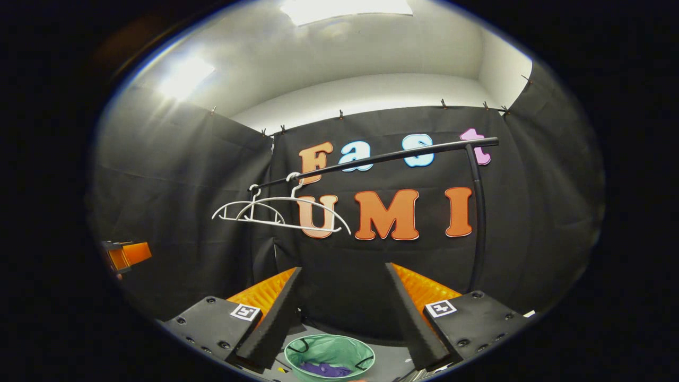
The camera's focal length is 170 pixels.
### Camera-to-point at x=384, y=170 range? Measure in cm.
101.5 cm.

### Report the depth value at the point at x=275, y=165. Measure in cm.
146.3 cm.

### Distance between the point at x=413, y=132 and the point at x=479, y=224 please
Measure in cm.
94.7 cm.

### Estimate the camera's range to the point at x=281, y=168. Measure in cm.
141.1 cm.

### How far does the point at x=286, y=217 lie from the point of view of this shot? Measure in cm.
128.6 cm.

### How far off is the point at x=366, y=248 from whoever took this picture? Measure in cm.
95.3 cm.

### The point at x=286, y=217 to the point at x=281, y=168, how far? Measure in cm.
48.7 cm.

